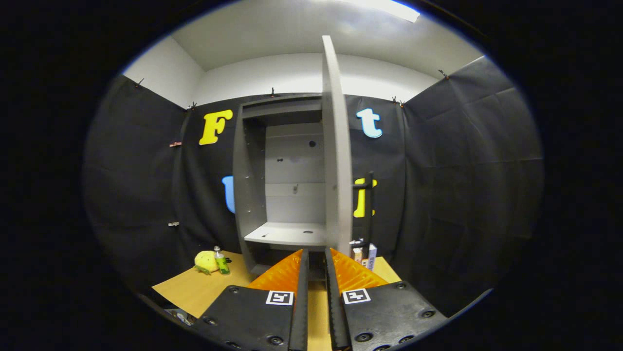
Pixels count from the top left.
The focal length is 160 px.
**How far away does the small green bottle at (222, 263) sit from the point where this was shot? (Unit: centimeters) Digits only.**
59.5

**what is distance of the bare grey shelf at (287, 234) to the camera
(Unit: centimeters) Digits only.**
62.0

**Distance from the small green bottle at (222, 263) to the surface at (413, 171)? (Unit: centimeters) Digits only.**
129.2

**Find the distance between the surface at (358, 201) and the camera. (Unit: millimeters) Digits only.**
997

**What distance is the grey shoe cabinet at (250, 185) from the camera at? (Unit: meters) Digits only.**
0.654

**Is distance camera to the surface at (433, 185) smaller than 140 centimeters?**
yes

